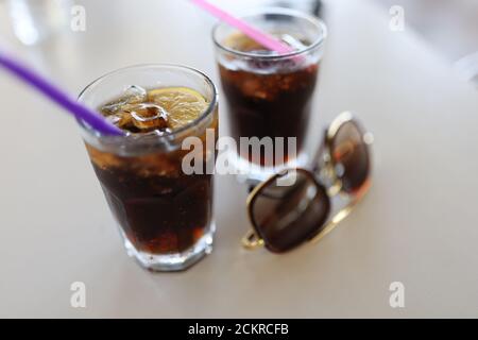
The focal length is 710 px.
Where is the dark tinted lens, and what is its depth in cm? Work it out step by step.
Pixel: (289, 210)
Endpoints: (262, 238), (316, 182)
Apparent size = sqrt((316 - 262)^2 + (238 - 182)^2) = 78 px
Actual size ≈ 5.3 cm
Depth = focal length * actual size / apparent size = 710 * 5.3 / 78 = 48.2 cm
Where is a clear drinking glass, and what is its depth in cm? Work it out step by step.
Pixel: (155, 171)
Endpoints: (140, 67), (172, 269)
Apparent size = sqrt((172 - 140)^2 + (269 - 67)^2) = 205 px
Actual size ≈ 12.4 cm
Depth = focal length * actual size / apparent size = 710 * 12.4 / 205 = 42.9 cm
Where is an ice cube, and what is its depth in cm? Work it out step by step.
Pixel: (125, 100)
Endpoints: (103, 113), (144, 89)
Apparent size = sqrt((144 - 103)^2 + (113 - 89)^2) = 48 px
Actual size ≈ 2.9 cm
Depth = focal length * actual size / apparent size = 710 * 2.9 / 48 = 42.9 cm
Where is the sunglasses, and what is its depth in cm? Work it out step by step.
Pixel: (311, 191)
Endpoints: (246, 248), (371, 134)
Apparent size = sqrt((371 - 246)^2 + (248 - 134)^2) = 169 px
Actual size ≈ 11.9 cm
Depth = focal length * actual size / apparent size = 710 * 11.9 / 169 = 50.0 cm
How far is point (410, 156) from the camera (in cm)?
53.8
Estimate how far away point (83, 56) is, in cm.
65.8
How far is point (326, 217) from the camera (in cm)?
49.2
